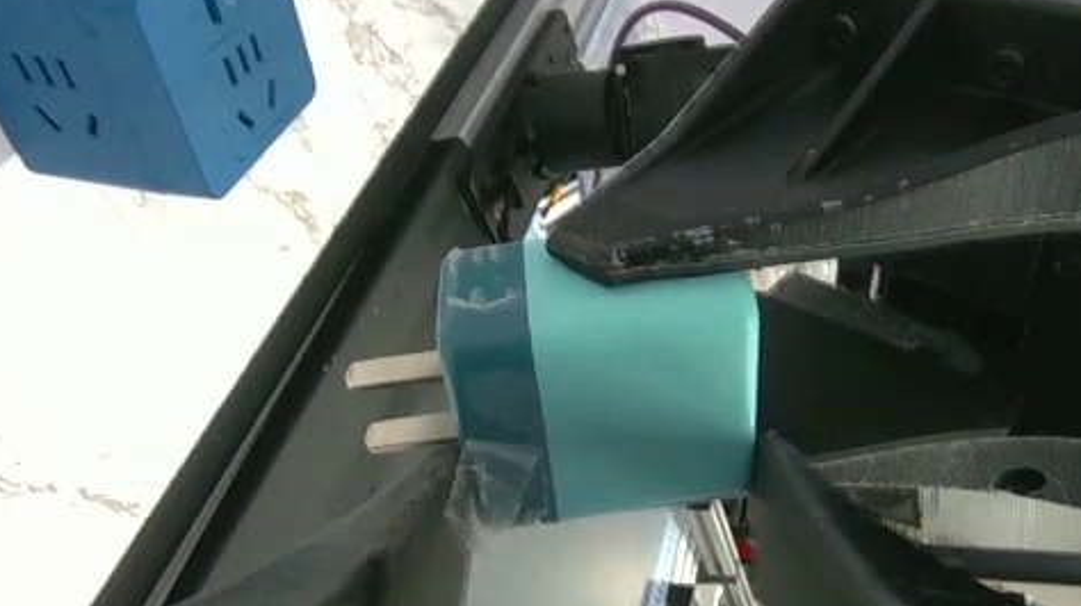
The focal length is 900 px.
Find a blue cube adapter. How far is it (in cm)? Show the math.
Position in the image: (600, 397)
Endpoints: (553, 258), (553, 518)
Size in the image = 518 - 258 = 260 px
Physical size: about 4.1 cm
Depth = focal length * physical size / size in the image = 900 * 4.1 / 260 = 14.2 cm
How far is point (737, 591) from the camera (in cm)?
102.1
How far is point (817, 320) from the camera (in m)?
0.184
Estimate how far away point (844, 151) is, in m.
0.137
